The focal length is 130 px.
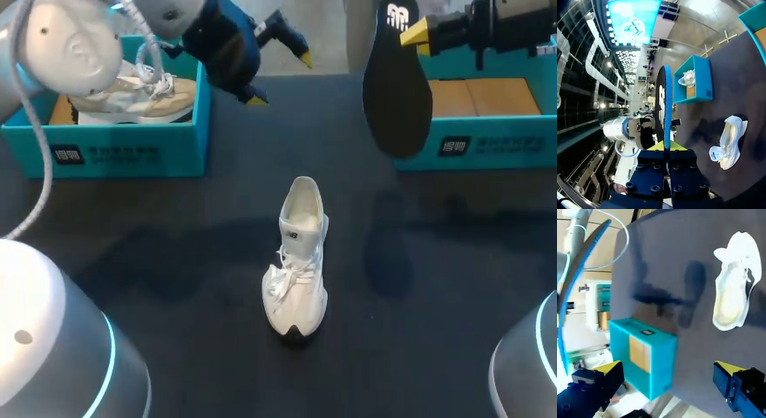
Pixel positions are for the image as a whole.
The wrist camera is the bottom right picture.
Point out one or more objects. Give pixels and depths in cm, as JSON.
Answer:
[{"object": "shoe", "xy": [732, 296], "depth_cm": 28.7}]

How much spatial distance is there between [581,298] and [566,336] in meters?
0.809

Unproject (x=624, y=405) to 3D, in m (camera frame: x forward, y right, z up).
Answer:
(3.015, -1.166, -2.743)

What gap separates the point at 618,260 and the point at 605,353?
208.8cm

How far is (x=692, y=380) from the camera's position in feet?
1.581

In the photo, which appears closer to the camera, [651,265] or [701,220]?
[701,220]

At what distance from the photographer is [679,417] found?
90.6 centimetres

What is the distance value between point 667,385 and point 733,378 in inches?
22.36

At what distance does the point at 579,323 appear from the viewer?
205.8cm

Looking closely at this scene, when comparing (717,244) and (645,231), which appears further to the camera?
(645,231)

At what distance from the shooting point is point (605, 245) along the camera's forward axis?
1.780 meters

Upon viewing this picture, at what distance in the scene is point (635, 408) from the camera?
2.771 m

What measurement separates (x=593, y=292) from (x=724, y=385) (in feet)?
6.135

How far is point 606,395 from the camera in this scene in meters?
0.073

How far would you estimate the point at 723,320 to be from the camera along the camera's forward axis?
282 millimetres

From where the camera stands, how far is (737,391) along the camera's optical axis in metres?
0.059

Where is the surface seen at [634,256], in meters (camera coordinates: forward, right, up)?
(0.692, -0.166, 0.337)
